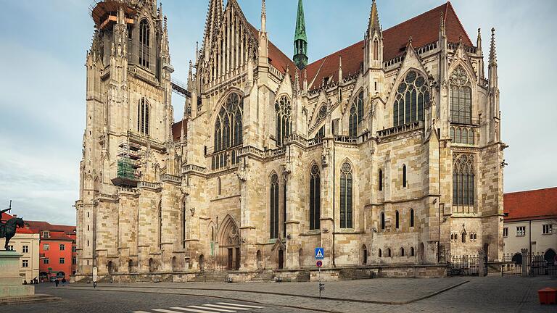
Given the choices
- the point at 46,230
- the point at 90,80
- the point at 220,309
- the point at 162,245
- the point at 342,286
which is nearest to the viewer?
the point at 220,309

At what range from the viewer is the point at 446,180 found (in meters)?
29.0

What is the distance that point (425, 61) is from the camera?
33.1 meters

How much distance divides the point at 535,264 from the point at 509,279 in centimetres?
1371

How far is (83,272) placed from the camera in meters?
49.8

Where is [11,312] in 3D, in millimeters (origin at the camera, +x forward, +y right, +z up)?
(15609, -9699, -5687)

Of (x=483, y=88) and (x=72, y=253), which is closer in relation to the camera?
(x=483, y=88)

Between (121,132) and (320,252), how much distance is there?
40200mm

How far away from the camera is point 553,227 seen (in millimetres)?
40375

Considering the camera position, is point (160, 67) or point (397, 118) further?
point (160, 67)

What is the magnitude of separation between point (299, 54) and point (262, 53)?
1962 centimetres

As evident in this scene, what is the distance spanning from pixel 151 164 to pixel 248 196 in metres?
18.4

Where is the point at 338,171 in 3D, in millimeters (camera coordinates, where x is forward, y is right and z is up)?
(31594, 4407, -1095)

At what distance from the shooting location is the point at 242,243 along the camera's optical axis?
111ft

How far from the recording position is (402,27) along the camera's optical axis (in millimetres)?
39250

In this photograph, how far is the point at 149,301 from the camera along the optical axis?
1936 cm

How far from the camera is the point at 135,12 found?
57719mm

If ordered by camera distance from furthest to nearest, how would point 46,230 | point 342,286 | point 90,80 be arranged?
point 46,230, point 90,80, point 342,286

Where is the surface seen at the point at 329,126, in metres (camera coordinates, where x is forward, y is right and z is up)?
(31.95, 3.81, 2.24)

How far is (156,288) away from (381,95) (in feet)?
71.9

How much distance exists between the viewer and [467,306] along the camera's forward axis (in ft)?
46.1

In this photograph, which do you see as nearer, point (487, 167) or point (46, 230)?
point (487, 167)

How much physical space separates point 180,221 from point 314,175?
635 inches
